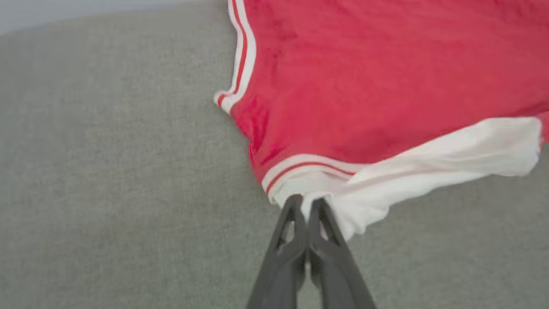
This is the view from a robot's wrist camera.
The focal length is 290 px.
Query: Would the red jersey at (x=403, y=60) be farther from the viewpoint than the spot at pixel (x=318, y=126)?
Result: Yep
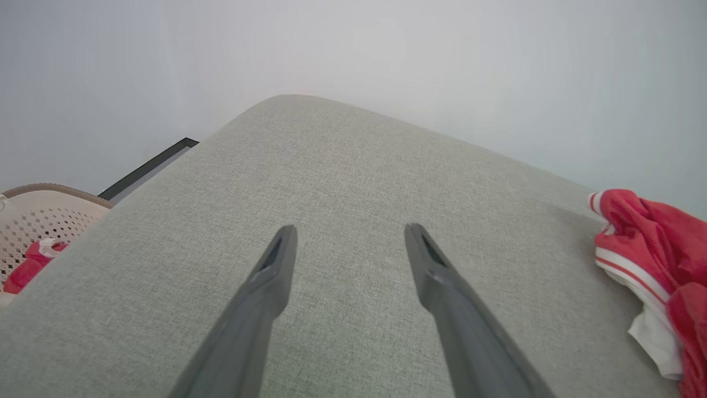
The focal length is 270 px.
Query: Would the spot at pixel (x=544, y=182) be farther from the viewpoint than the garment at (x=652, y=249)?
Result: Yep
